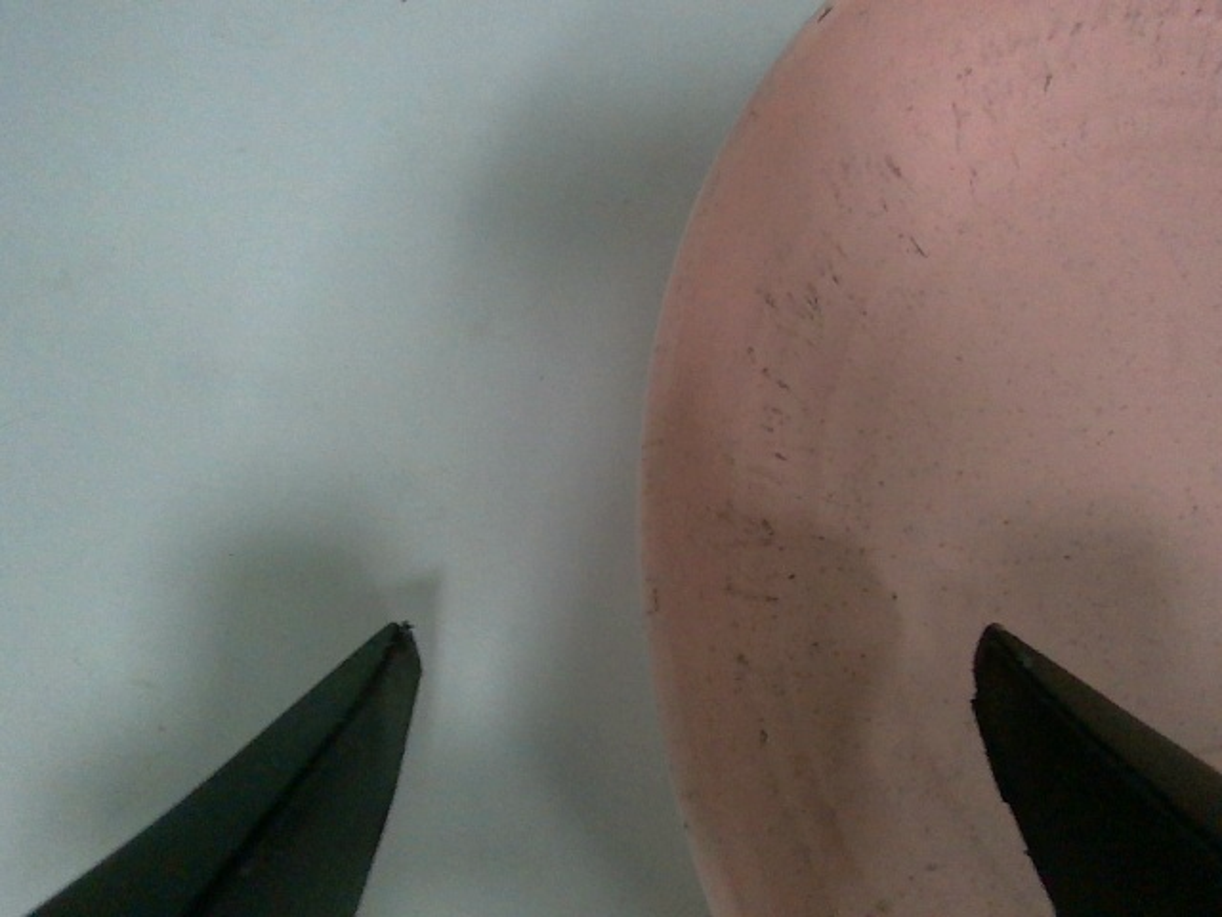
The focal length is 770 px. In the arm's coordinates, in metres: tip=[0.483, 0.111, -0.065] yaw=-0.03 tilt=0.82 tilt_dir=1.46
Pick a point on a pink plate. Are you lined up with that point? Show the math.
Pink plate: at (936, 421)
Spot straight below the gripper: (677, 630)
Offset right in the image ~ 0.044 m
Offset up in the image ~ 0.034 m
Image right, in the arm's axes = (cos(yaw), sin(yaw)) = (cos(-0.03), sin(-0.03)) = (1.000, -0.030)
Image up, in the arm's axes = (-sin(yaw), cos(yaw)) = (0.030, 1.000)
Move = offset right * image right + offset up * image up = 0.044 * (1.000, -0.030) + 0.034 * (0.030, 1.000) = (0.045, 0.033) m
Goal = tip + move = (0.483, 0.111) + (0.045, 0.033) = (0.528, 0.144) m
Length of the move = sqrt(0.045**2 + 0.033**2) = 0.056 m
Lined up (within 0.02 m)? 0.056 >= 0.02, so no
